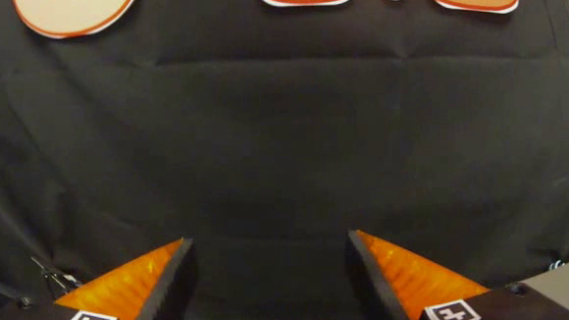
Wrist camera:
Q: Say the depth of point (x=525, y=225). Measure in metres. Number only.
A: 0.559
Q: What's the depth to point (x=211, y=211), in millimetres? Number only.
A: 545
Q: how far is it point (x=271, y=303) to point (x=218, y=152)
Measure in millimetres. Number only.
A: 529
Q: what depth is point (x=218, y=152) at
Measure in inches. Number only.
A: 18.3
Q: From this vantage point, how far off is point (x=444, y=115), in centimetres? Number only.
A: 41.5
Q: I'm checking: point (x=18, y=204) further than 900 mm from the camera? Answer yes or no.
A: no
